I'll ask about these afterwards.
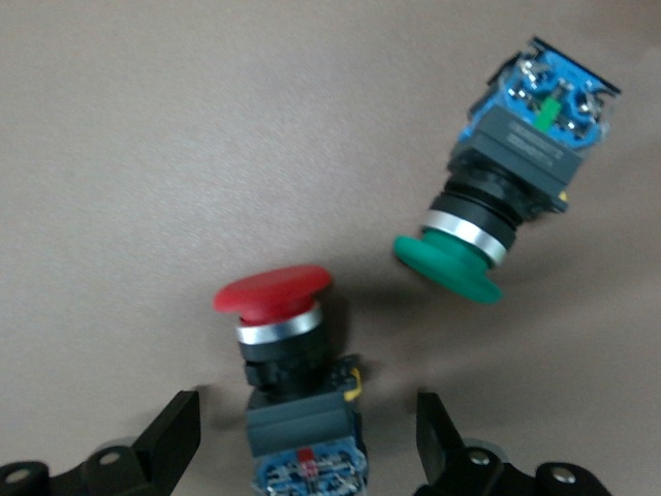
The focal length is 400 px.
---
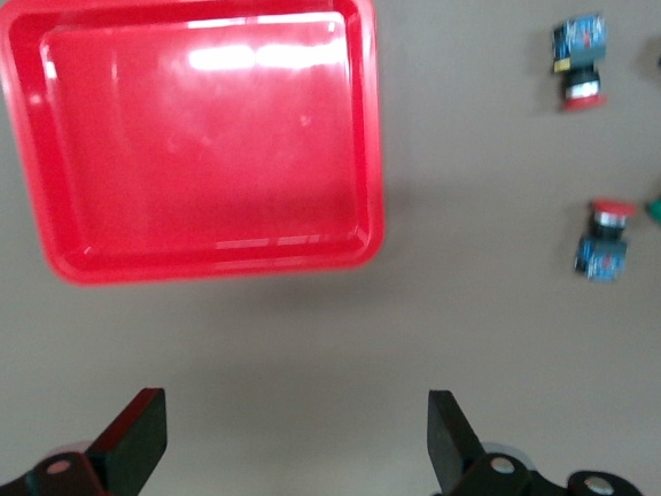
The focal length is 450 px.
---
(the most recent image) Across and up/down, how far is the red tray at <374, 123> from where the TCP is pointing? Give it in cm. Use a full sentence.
You point straight at the red tray at <374, 123> after moving 5.5 centimetres to the right and 13.9 centimetres up.
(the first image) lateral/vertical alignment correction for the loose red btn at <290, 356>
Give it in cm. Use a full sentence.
Lining the jaws up with the loose red btn at <290, 356> requires a translation of 0.4 centimetres to the left and 3.2 centimetres up.
